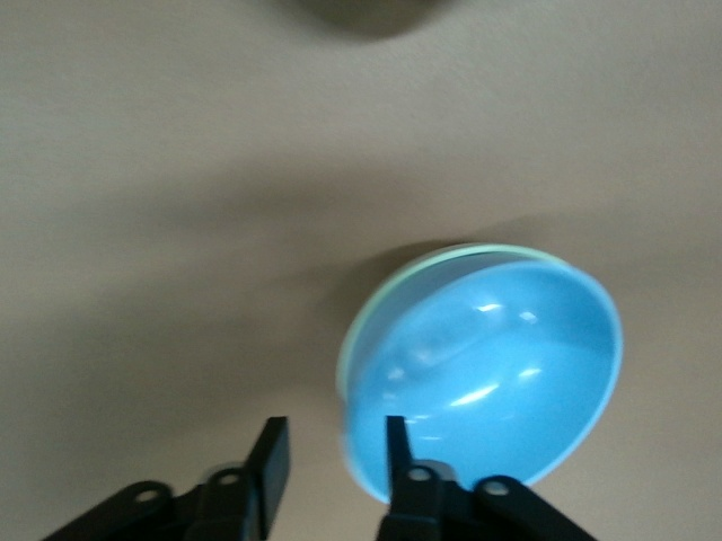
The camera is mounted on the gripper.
Q: Tell me the distance from the viewpoint to the sky-blue bowl at (496, 360). Roughly is fine.
A: 24 cm.
Q: the depth at the spot at (493, 36)? Roughly is fine.
A: 20 cm.
